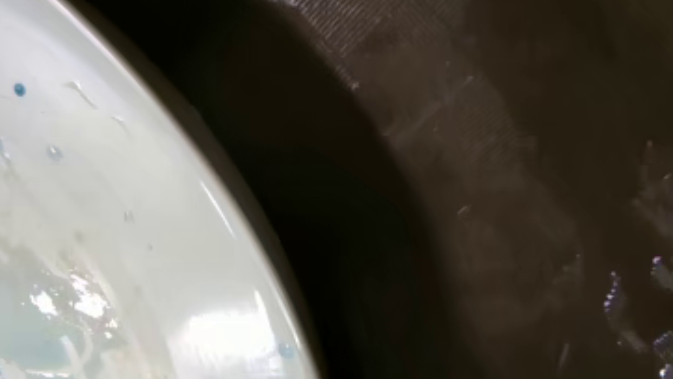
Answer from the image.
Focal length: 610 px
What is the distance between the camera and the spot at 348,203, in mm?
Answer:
About 86 mm.
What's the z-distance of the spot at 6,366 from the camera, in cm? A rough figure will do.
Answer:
About 11 cm.
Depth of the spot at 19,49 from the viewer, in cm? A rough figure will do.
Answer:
About 9 cm.
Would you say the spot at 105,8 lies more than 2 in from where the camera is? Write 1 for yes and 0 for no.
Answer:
1
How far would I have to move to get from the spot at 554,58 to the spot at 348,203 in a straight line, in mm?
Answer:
About 33 mm.
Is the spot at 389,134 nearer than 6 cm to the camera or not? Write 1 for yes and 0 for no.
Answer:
0
